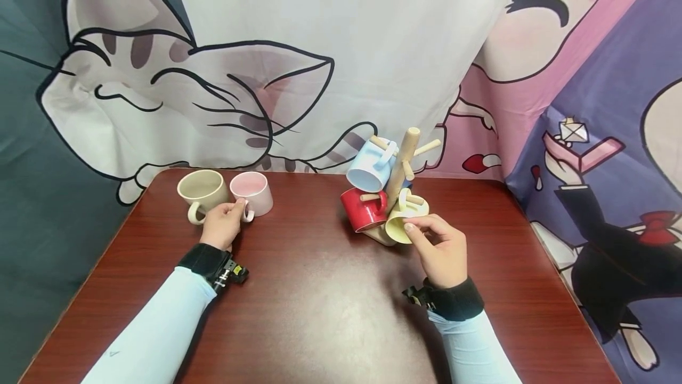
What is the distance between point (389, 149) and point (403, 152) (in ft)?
0.10

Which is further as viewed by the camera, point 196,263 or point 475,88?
point 475,88

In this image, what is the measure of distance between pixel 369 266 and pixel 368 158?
0.27 metres

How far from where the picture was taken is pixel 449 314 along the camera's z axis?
1.195ft

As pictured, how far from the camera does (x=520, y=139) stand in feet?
1.90

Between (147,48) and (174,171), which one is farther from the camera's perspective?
(174,171)

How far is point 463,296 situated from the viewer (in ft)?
1.17

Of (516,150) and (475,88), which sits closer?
(475,88)

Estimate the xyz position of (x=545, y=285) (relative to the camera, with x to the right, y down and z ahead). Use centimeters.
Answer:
(44.6, 23.4, 57.6)

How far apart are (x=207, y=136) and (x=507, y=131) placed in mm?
700

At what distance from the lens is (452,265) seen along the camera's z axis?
366 mm

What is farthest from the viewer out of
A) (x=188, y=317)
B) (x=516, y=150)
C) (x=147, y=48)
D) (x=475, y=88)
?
(x=516, y=150)

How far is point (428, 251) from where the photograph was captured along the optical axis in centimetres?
37.1

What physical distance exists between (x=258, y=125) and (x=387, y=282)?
48.7 centimetres

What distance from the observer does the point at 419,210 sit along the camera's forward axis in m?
0.53

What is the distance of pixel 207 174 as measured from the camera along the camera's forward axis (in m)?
0.56

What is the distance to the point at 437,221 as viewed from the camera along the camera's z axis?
1.306 feet

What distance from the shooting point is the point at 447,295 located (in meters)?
0.36

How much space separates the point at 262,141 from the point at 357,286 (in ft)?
1.44

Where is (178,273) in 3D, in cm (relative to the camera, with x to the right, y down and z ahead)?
(-27.4, 14.4, 40.7)

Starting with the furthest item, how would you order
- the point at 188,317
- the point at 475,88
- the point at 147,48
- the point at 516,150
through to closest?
the point at 516,150 → the point at 475,88 → the point at 147,48 → the point at 188,317

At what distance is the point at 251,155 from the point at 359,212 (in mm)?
342

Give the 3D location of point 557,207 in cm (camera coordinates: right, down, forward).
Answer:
(48.1, 3.9, 58.7)
